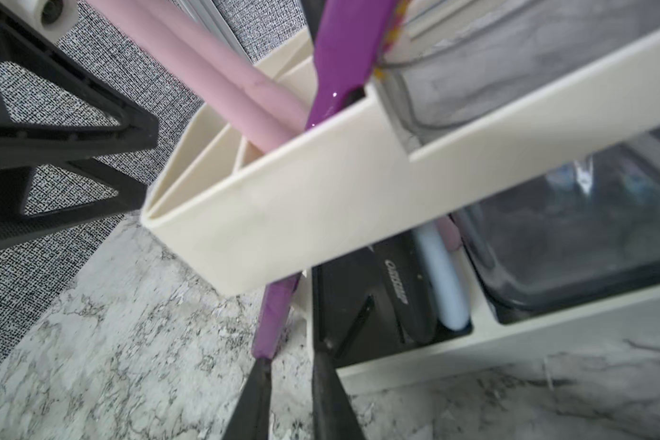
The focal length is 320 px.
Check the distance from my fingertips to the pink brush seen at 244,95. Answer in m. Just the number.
0.076

